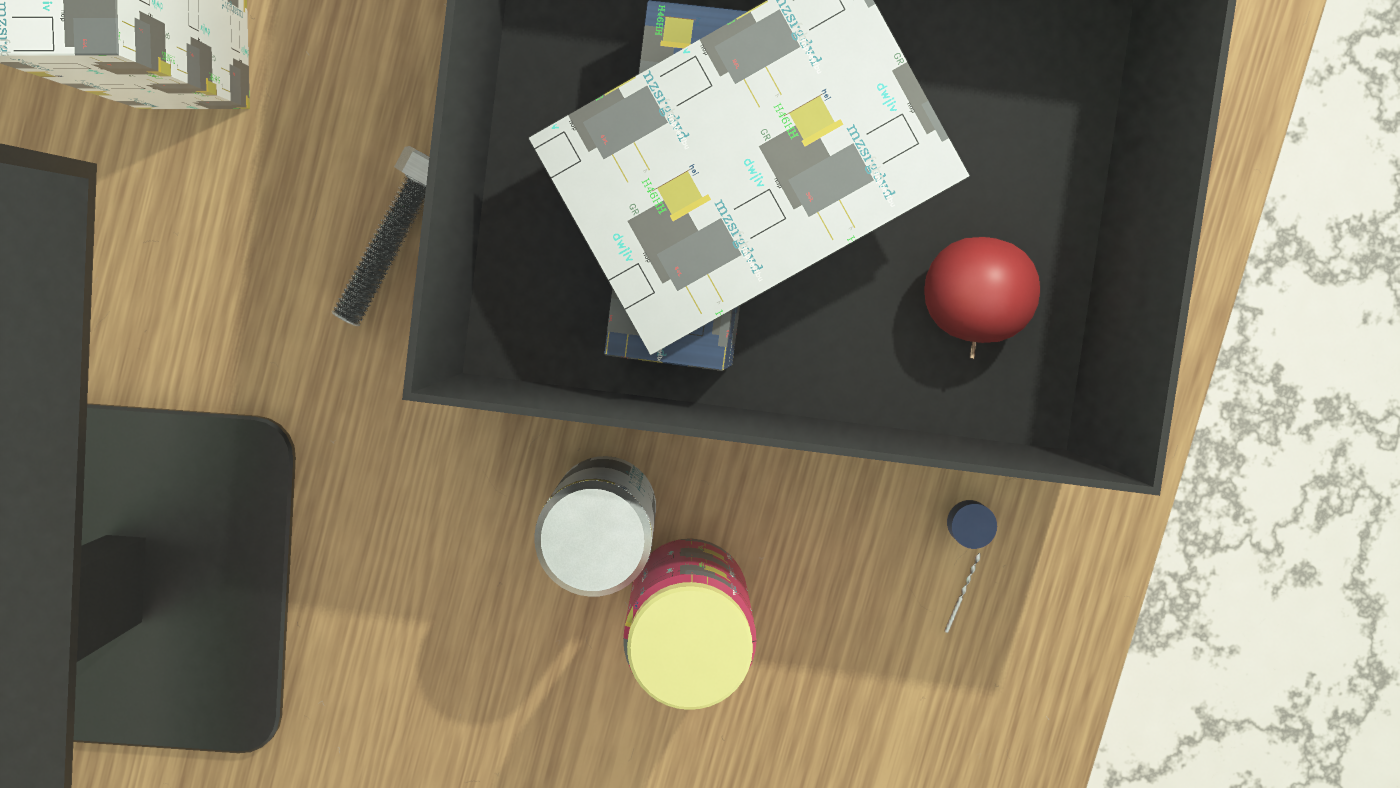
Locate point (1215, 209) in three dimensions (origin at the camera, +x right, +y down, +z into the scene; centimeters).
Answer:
(33.0, -11.8, 88.8)

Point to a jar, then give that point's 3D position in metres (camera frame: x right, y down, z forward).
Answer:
(689, 625), at (-0.006, 0.128, 0.765)

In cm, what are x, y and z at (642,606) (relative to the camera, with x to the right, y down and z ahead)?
(-3.2, 11.8, 77.0)

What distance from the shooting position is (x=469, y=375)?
0.877 m

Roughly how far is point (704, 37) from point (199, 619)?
486 mm

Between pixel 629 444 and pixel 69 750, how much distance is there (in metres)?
0.369

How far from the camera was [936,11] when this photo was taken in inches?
34.41

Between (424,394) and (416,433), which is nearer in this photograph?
(424,394)

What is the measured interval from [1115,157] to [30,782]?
2.359 feet

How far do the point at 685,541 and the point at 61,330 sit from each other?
1.258 feet

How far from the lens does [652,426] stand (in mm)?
725

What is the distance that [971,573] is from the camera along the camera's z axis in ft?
2.959

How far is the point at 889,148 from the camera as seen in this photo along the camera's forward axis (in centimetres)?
78.1

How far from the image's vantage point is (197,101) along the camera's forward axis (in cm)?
84.2

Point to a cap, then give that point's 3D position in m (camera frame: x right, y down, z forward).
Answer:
(972, 524), at (0.174, 0.083, 0.885)

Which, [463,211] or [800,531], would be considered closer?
[463,211]

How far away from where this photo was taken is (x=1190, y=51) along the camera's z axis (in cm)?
75.8

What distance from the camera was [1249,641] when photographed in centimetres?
171.9
